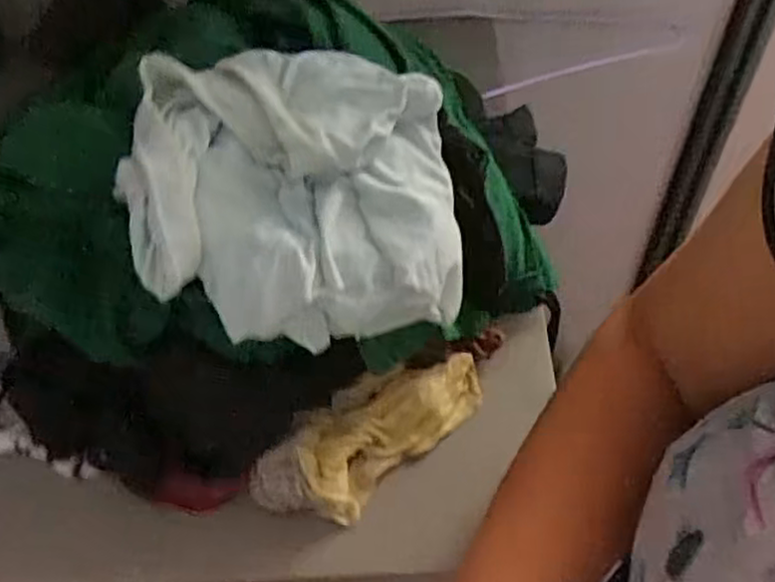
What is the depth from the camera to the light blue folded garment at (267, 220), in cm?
35.8
